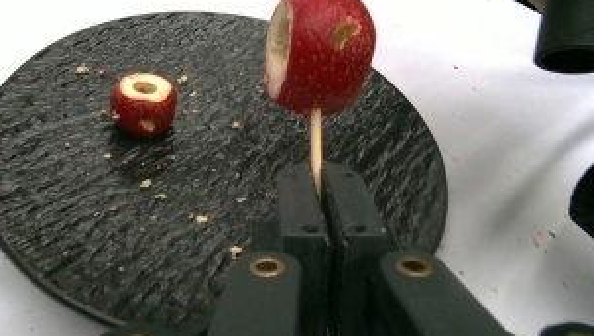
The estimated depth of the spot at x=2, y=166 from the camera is 16 cm.
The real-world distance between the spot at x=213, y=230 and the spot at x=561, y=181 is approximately 21 cm.
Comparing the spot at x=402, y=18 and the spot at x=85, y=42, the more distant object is the spot at x=402, y=18.
